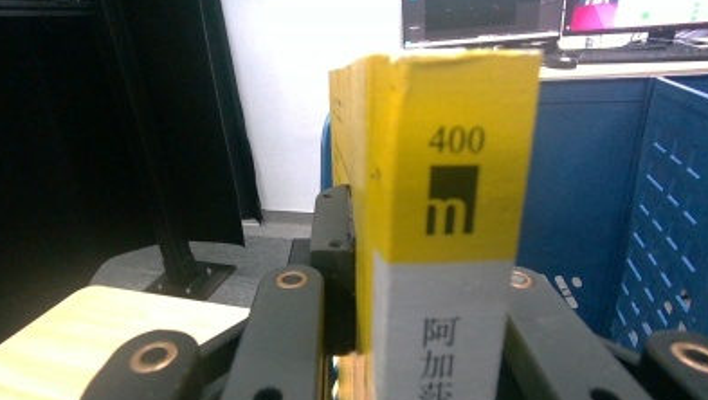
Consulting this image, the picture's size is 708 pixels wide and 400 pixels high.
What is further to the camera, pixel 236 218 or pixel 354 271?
pixel 236 218

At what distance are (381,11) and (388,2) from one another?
0.04m

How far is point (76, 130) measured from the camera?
4.280ft

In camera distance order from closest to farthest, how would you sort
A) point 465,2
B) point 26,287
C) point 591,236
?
point 591,236 < point 26,287 < point 465,2

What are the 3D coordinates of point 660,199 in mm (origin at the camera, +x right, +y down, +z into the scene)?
(157, -1, 203)

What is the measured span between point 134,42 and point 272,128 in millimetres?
714

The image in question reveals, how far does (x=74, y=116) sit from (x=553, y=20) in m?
1.75

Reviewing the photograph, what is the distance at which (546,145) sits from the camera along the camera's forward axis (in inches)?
9.58

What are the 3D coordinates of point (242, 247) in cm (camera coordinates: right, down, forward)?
(-55.3, 23.6, 193.1)

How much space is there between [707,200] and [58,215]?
156.7cm

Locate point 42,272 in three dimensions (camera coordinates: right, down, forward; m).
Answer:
(-0.991, 0.232, 1.220)

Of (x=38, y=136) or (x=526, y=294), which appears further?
(x=38, y=136)

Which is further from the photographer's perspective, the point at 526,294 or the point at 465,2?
the point at 465,2

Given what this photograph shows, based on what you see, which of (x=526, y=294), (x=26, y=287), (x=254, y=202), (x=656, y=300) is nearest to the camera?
(x=526, y=294)

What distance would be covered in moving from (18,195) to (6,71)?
35.9 centimetres

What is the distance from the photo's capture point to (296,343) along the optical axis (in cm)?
5.8

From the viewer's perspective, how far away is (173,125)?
4.581 ft

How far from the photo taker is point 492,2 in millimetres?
1483

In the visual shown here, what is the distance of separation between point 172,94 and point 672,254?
1462 mm

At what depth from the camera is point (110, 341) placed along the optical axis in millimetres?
458

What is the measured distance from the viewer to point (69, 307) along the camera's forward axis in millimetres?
526

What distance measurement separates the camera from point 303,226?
2.08 metres

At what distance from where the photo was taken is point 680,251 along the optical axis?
0.18 meters
